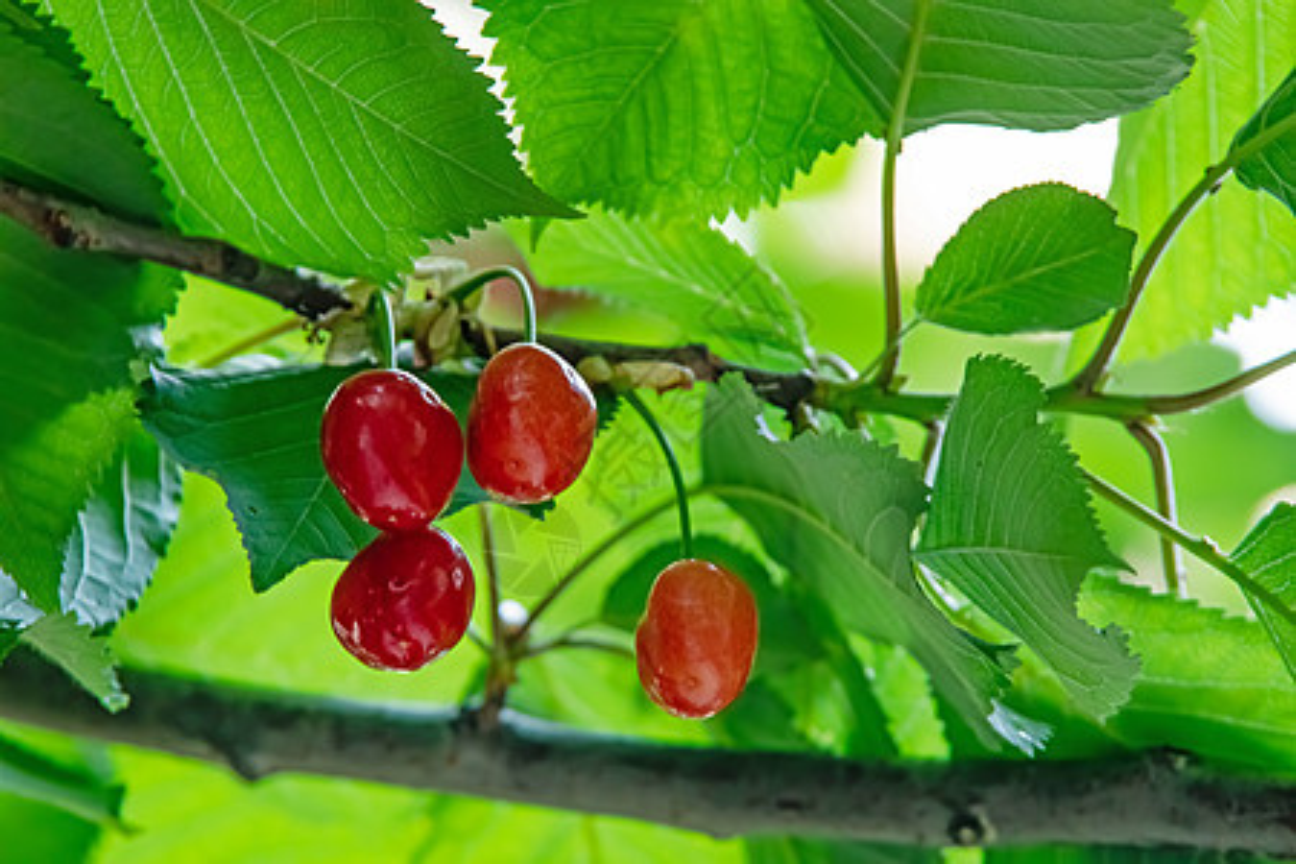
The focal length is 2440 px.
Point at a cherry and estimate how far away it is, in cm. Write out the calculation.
Position in the image: (695, 637)
Endpoints: (686, 715), (707, 563)
Apparent span = sqrt((707 - 686)**2 + (715 - 563)**2) = 153 px
True span ~ 2.0 cm
Distance = focal length * true span / apparent span = 2440 * 2.0 / 153 = 31.9 cm
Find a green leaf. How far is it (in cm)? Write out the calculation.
Position in the image: (848, 540)
Endpoints: (712, 390), (1029, 744)
Apparent span = sqrt((1029 - 712)**2 + (744 - 390)**2) = 475 px
True span ~ 6.6 cm
Distance = focal length * true span / apparent span = 2440 * 6.6 / 475 = 33.9 cm
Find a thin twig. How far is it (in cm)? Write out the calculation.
Position in the image: (1164, 499)
Endpoints: (1147, 424), (1179, 594)
Apparent span = sqrt((1179 - 1147)**2 + (594 - 424)**2) = 173 px
True span ~ 2.5 cm
Distance = focal length * true span / apparent span = 2440 * 2.5 / 173 = 35.3 cm
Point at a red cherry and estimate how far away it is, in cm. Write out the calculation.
Position in the image: (393, 447)
Endpoints: (361, 372), (421, 525)
Apparent span = sqrt((421 - 361)**2 + (525 - 372)**2) = 164 px
True span ~ 2.0 cm
Distance = focal length * true span / apparent span = 2440 * 2.0 / 164 = 29.8 cm
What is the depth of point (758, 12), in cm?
34.2
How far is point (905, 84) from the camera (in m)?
0.343
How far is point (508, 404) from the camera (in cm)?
30.2
